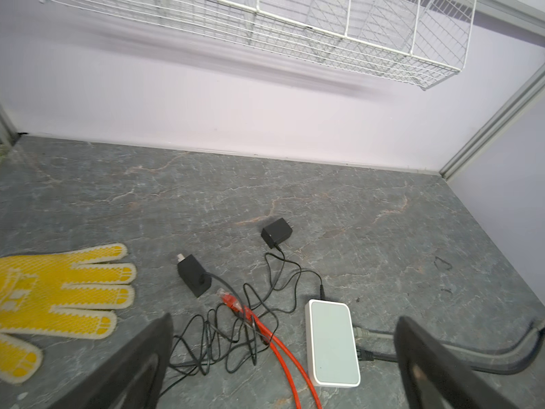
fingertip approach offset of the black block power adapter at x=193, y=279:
19 cm
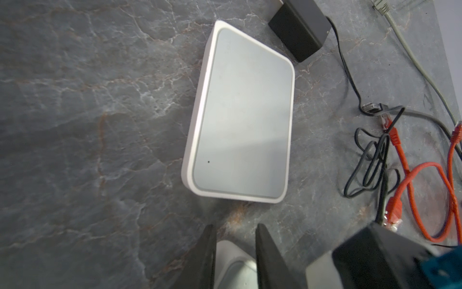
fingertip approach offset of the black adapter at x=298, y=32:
11 cm
